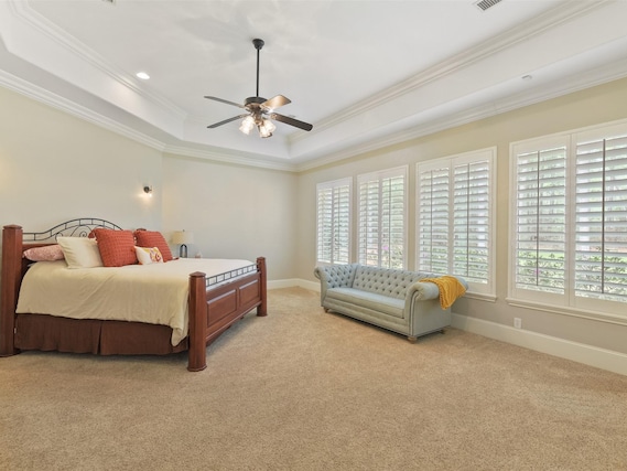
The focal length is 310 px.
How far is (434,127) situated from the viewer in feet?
15.1

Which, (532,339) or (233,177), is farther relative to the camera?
(233,177)

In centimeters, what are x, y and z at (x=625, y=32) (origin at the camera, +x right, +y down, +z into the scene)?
(262, -171, 259)

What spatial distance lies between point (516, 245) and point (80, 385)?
185 inches

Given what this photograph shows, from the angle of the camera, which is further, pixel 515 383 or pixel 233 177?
pixel 233 177

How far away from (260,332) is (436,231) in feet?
9.43

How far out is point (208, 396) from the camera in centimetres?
259

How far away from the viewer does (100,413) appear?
2346 mm

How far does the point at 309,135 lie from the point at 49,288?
4736 mm

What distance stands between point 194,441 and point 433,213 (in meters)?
3.95

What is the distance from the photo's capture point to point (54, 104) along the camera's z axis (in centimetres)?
388

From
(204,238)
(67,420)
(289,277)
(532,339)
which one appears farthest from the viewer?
(289,277)

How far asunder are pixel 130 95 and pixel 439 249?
4843mm

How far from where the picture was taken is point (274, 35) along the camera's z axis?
3278 millimetres

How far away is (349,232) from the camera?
614 centimetres

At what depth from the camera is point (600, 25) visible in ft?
8.89

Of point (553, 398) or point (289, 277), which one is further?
point (289, 277)

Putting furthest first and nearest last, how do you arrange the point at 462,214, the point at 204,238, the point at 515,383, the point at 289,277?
the point at 289,277, the point at 204,238, the point at 462,214, the point at 515,383

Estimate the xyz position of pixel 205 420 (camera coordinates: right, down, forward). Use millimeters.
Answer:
(-773, 1329, 2255)

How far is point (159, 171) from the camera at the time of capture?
18.9 ft

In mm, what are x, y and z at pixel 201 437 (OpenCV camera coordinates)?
(-742, 1334, 2079)

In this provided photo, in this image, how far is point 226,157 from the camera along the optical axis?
6.54 meters

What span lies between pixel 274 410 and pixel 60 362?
96.4 inches
